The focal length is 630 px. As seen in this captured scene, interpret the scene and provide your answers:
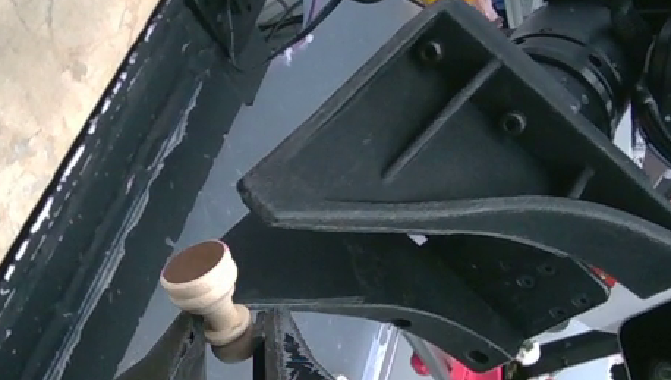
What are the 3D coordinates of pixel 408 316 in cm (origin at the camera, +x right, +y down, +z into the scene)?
(2.4, 4.3, 21.5)

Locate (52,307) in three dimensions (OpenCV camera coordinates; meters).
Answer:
(-0.175, 0.072, 0.370)

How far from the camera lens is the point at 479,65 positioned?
0.571 feet

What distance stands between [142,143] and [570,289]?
12.54 inches

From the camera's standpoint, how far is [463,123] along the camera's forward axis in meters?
0.173

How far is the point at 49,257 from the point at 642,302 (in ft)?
1.033

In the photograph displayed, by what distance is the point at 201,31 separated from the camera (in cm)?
49.2

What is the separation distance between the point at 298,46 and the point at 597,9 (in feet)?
1.261

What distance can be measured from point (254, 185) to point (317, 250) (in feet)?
0.219

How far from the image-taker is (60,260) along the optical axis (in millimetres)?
375

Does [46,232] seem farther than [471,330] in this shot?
Yes

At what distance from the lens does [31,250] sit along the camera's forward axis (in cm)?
35.6

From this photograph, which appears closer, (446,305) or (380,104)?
(380,104)

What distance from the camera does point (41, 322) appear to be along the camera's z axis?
364mm

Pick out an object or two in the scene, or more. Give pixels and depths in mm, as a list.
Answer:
- cream pawn [210,291]: 127 mm

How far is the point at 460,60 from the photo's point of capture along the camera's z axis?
0.576ft

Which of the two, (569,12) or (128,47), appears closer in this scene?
(569,12)

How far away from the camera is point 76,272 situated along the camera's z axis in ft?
1.268
